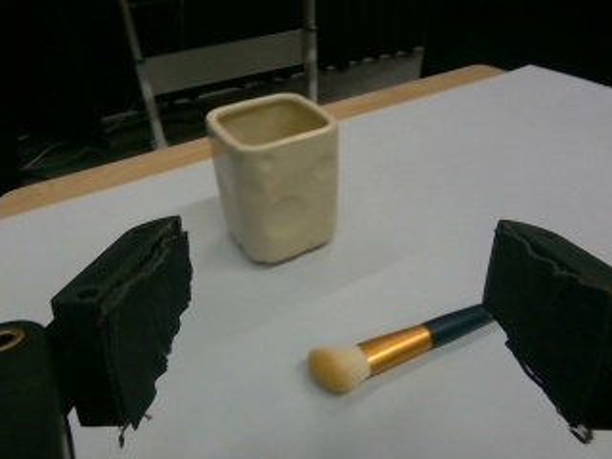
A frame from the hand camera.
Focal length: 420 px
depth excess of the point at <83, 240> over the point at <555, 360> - 293 mm
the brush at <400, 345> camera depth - 256 mm
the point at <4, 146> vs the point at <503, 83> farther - the point at <4, 146>
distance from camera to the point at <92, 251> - 358 mm
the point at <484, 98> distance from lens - 586 mm
